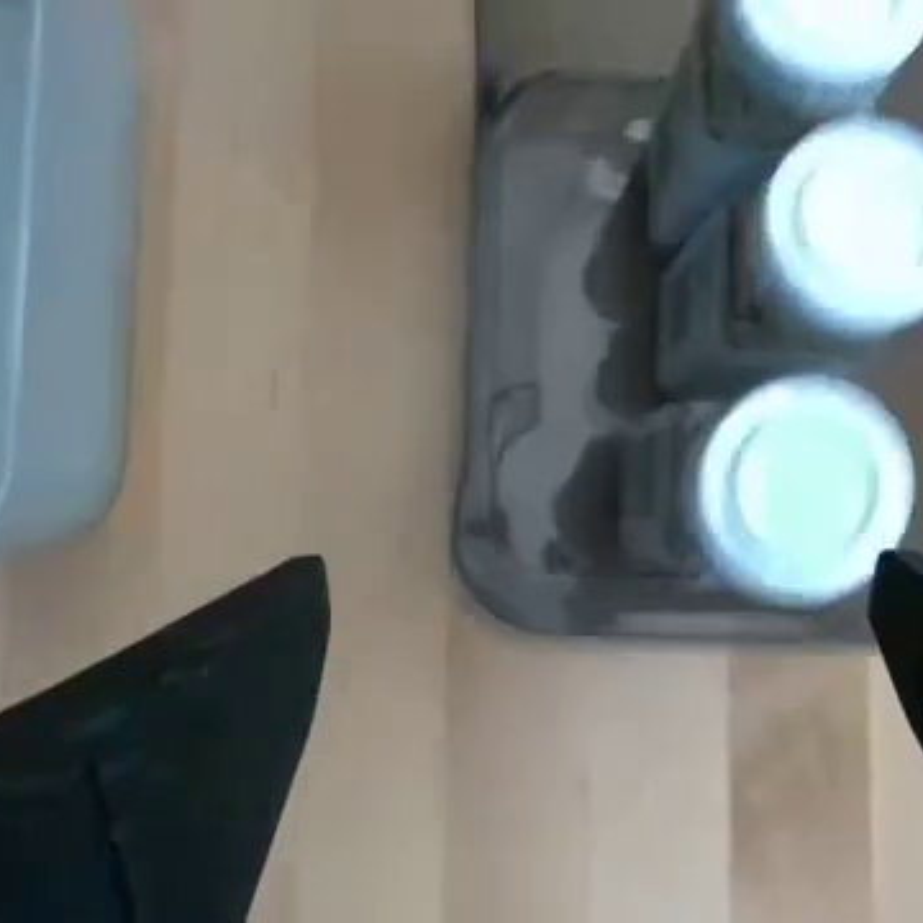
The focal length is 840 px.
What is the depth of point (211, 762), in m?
0.074
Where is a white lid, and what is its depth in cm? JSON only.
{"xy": [803, 485], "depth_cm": 17.1}
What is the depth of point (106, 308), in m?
0.252
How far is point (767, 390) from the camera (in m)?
0.174
